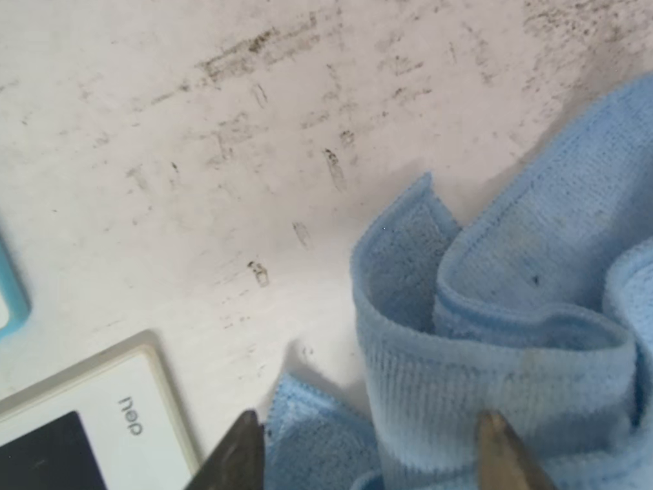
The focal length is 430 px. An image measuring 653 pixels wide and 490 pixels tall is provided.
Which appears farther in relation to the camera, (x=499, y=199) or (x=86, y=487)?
(x=86, y=487)

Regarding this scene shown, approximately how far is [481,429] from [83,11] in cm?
15.7

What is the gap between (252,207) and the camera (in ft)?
0.460

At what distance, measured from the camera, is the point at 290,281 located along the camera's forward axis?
0.466 feet

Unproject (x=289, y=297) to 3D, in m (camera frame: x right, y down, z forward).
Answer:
(-0.011, 0.015, 0.142)

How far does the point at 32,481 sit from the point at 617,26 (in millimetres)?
229

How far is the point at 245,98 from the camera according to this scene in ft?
0.448

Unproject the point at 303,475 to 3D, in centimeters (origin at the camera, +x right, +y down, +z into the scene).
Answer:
(-0.6, 6.6, 14.5)

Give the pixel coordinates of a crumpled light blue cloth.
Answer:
(577,307)

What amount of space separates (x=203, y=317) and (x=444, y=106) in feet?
0.326

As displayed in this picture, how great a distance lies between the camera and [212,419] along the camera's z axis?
148 millimetres

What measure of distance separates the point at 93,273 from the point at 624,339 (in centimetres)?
15.3

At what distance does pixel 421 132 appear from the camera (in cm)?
13.5

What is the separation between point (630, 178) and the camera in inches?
4.98

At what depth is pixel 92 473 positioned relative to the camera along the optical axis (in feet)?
0.494

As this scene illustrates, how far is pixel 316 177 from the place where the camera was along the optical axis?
0.138 metres
